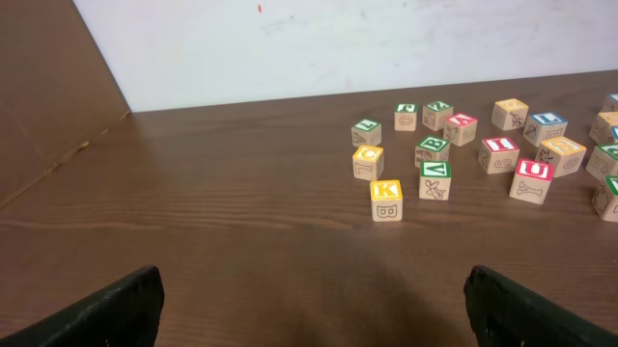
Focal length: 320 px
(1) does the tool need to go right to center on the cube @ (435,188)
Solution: yes
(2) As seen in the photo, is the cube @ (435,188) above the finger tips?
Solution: yes
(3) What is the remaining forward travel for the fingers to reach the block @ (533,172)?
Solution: 20.5 cm
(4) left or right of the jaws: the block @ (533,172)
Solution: right
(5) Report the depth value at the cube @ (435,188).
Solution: 32.9 cm
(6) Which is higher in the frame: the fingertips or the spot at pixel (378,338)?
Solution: the fingertips
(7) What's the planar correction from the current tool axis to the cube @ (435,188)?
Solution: 13.0 cm right, 8.6 cm down
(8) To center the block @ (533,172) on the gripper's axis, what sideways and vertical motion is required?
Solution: 21.8 cm right, 6.1 cm down
